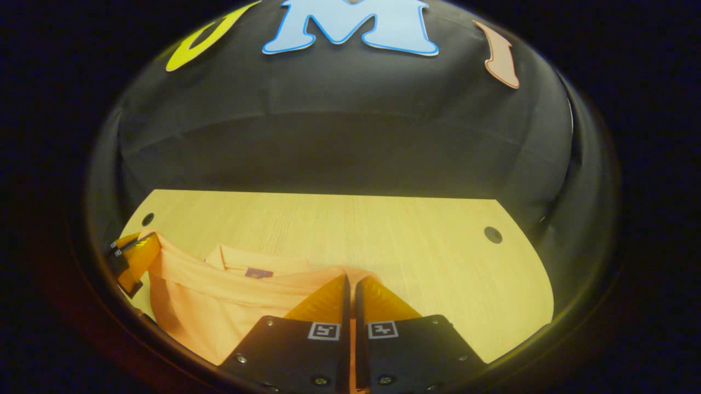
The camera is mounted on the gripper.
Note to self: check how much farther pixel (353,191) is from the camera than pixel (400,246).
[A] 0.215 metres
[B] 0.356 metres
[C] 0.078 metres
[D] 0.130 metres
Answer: D
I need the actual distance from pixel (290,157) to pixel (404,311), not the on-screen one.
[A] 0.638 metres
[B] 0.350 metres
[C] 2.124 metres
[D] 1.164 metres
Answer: B
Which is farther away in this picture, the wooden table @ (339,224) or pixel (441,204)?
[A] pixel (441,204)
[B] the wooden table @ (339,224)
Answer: A
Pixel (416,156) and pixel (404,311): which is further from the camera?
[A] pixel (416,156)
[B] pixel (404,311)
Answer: A
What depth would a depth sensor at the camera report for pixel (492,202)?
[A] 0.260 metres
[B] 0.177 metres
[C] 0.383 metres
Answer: C
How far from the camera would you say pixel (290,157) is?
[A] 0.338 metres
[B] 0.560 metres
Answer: A
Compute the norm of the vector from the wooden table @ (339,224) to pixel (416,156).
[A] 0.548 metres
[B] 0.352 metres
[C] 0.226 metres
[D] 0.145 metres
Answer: C
